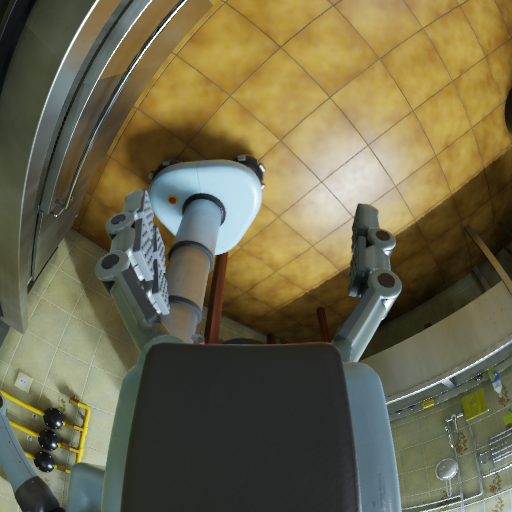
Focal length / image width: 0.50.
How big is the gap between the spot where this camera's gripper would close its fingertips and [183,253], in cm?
68.4

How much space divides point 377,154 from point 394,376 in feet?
4.417

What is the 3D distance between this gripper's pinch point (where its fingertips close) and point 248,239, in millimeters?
1384

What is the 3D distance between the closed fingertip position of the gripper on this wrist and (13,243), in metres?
0.595

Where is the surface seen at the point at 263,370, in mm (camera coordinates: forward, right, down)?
(33, 1, 16)

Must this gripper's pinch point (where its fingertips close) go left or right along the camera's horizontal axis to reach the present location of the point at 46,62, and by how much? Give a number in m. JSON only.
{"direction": "left", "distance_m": 0.269}

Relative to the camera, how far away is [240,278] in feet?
5.793

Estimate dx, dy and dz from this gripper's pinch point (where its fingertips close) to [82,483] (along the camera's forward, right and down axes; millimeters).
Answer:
(122, -339, 469)

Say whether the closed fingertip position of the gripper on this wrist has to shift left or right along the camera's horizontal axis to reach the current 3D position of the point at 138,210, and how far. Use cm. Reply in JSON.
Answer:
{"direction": "left", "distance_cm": 5.6}

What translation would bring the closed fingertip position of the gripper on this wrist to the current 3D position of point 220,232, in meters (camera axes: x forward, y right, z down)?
(1.016, -0.163, -0.085)

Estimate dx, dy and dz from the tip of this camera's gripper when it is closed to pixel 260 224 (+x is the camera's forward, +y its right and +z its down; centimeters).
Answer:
(130.4, 2.7, -15.8)

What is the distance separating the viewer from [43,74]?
7.35 inches

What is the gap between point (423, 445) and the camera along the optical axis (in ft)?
4.294

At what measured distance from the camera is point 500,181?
1127mm

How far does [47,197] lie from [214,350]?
0.872 m

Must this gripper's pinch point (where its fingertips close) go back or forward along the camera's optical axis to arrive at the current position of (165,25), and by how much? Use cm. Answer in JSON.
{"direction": "forward", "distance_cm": 20.9}

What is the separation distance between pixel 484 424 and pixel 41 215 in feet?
9.269

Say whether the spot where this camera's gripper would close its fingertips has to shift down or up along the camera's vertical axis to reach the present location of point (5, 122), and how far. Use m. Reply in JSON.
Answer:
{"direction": "up", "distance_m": 0.185}

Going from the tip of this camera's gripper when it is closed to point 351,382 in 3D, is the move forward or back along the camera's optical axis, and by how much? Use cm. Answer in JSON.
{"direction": "back", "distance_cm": 9.4}

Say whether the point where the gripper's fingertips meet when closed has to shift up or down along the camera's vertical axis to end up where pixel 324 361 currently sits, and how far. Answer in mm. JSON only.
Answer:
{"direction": "down", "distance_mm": 38}
